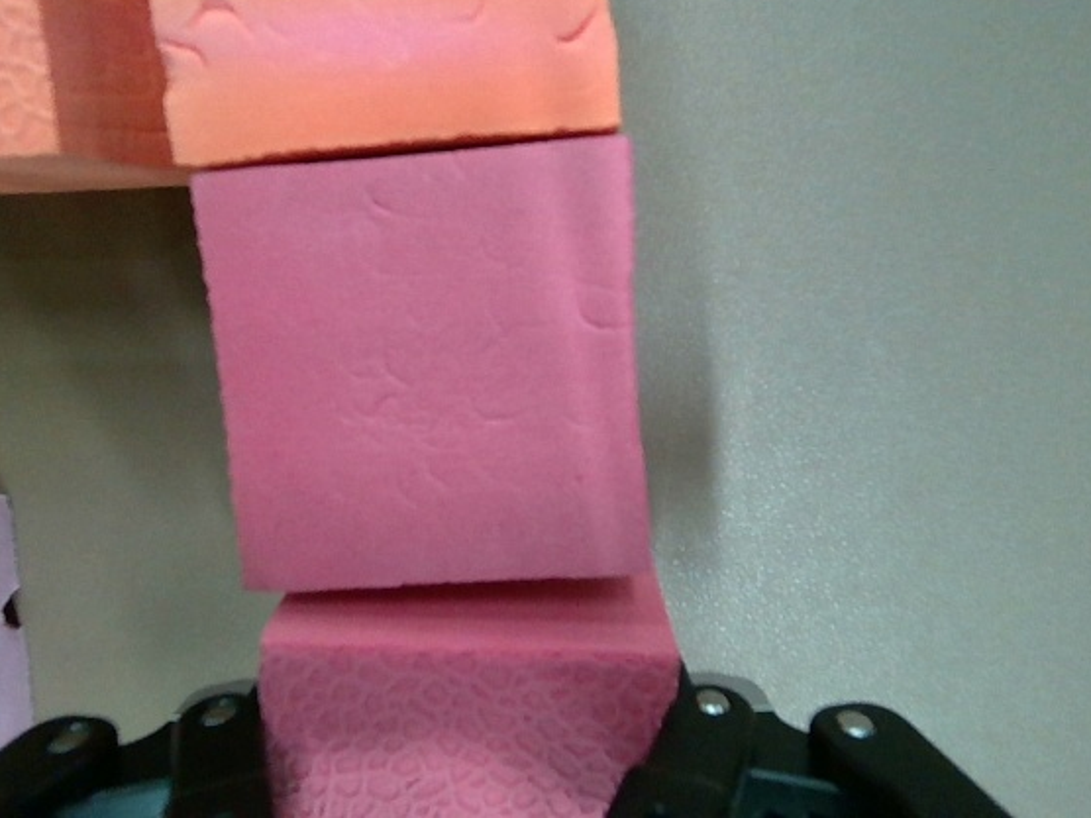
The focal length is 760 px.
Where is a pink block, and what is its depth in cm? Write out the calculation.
Location: (424, 308)
Edge pixels: (409, 156), (443, 582)
Size in pixels = sqrt((443 - 409)^2 + (582 - 156)^2) = 427 px
Physical size ≈ 5.8 cm
Distance = focal length * physical size / size in pixels = 760 * 5.8 / 427 = 10.3 cm
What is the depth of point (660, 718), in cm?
10.9
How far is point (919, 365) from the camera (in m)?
0.158
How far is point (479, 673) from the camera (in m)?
0.109
